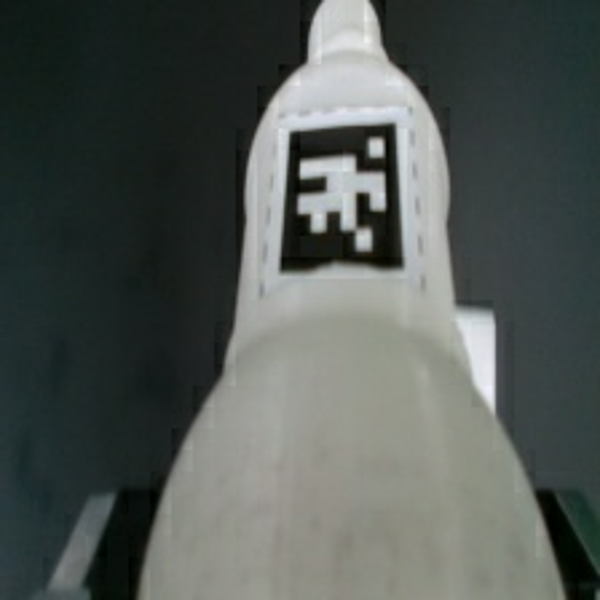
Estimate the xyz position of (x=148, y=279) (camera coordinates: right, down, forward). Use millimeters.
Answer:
(-72, -4, 196)

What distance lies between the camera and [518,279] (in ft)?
0.74

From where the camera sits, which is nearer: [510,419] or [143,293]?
[143,293]

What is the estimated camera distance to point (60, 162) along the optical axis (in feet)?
0.64

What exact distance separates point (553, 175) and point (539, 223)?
0.71 inches

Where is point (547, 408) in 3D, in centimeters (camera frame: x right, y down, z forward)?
(12.8, 3.3, 22.3)

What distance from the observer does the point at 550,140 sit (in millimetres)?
233

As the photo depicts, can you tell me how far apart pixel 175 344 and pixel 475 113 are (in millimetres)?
168

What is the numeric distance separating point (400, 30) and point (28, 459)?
21.2cm

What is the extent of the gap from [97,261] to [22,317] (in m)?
0.03

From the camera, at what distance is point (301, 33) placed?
0.707 feet

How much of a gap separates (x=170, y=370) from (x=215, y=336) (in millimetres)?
22

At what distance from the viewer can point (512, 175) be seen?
0.23 m

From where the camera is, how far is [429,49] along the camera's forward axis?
225mm

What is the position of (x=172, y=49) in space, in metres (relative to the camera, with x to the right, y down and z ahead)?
(-0.064, -0.067, 0.205)

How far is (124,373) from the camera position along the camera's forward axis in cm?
19.2

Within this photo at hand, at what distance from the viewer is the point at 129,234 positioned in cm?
19.6

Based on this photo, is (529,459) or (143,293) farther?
(529,459)

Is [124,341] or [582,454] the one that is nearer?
[124,341]

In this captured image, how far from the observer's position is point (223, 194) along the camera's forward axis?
204 mm

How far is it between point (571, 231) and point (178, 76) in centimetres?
21.2
